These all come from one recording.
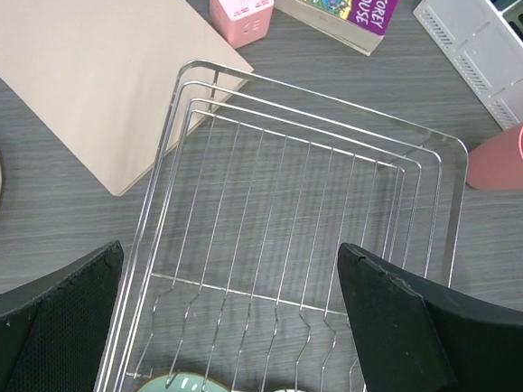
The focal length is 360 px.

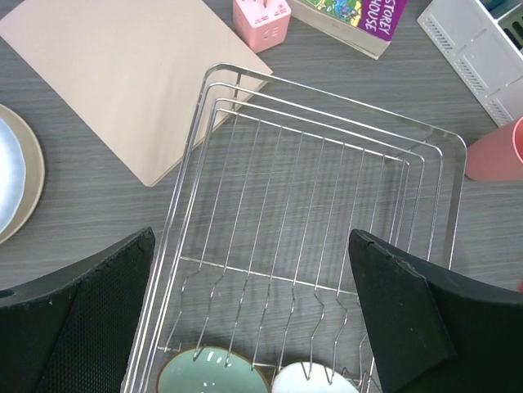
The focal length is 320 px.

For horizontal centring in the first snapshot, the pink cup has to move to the left.
